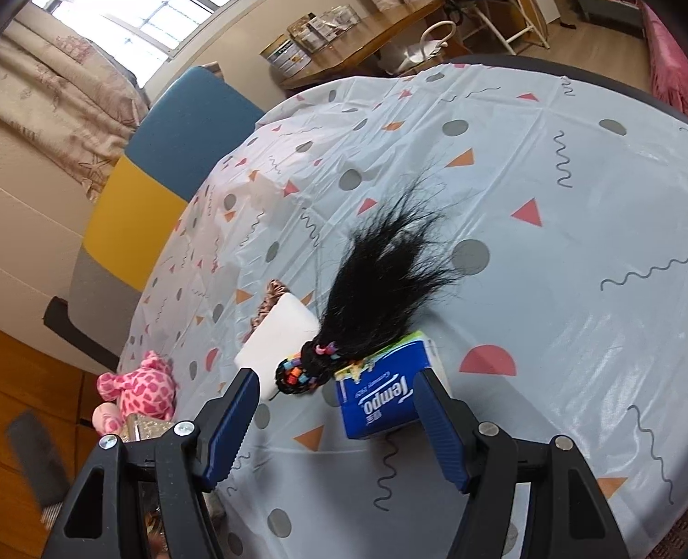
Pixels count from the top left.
line length the spot at <548, 269> to the spot at <164, 423> (m) ... 0.475
line length the spot at <163, 250> to the spot at <557, 187> (m) ... 0.905
line length the spot at <511, 223> to the spot at <341, 368> (m) ... 0.173
more remote of the spot at <548, 269> and the spot at <164, 423> ... spot at <164, 423>
depth to the spot at <163, 250> (m) ... 0.725
depth reading for the spot at <403, 351> (m) ... 0.174
